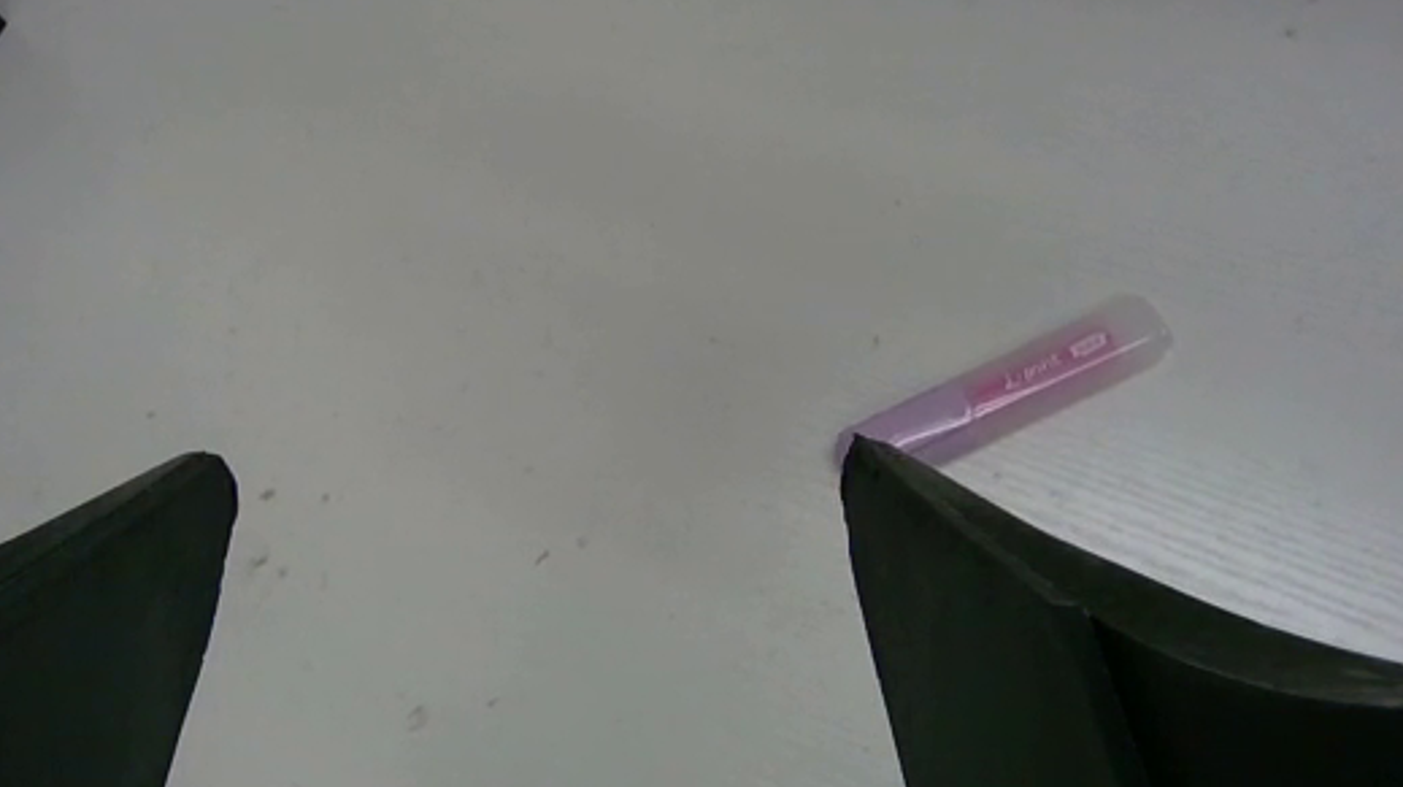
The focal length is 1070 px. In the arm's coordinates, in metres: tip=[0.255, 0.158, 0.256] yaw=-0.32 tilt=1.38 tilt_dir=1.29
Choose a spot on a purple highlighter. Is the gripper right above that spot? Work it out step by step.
Purple highlighter: pixel (1117, 339)
Spot straight below the gripper: (714, 722)
Offset right in the image ~ 0.147 m
Offset up in the image ~ 0.115 m
Image right, in the arm's axes = (cos(yaw), sin(yaw)) = (cos(-0.32), sin(-0.32)) = (0.949, -0.315)
Image up, in the arm's axes = (-sin(yaw), cos(yaw)) = (0.315, 0.949)
Move = offset right * image right + offset up * image up = 0.147 * (0.949, -0.315) + 0.115 * (0.315, 0.949) = (0.176, 0.063) m
Target = tip + move = (0.255, 0.158) + (0.176, 0.063) = (0.431, 0.221) m
Length of the move = sqrt(0.176**2 + 0.063**2) = 0.187 m
Lined up (within 0.02 m)? 0.187 >= 0.02, so no
